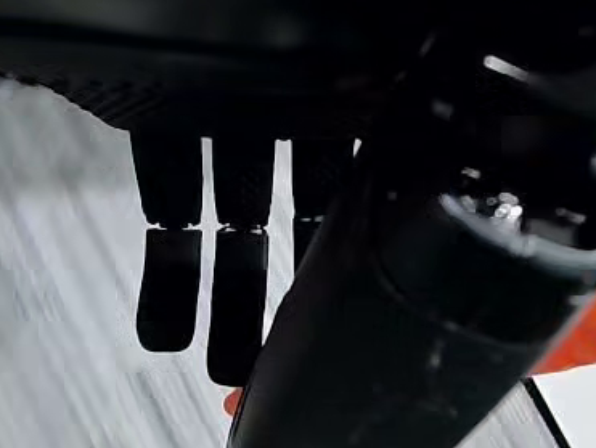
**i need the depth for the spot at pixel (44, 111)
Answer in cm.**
Seen from the camera, the spot at pixel (44, 111) lies at a depth of 87.1 centimetres.

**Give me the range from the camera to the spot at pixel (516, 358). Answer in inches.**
The spot at pixel (516, 358) is at a depth of 2.3 inches.

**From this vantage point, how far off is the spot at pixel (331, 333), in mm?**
Relative to the camera, the spot at pixel (331, 333) sits at a depth of 63 millimetres.

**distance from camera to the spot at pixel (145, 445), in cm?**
The camera sees the spot at pixel (145, 445) at a depth of 71.9 centimetres.

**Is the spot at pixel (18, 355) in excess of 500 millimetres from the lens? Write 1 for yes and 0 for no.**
1

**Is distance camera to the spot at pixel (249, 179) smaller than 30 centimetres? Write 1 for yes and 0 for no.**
1

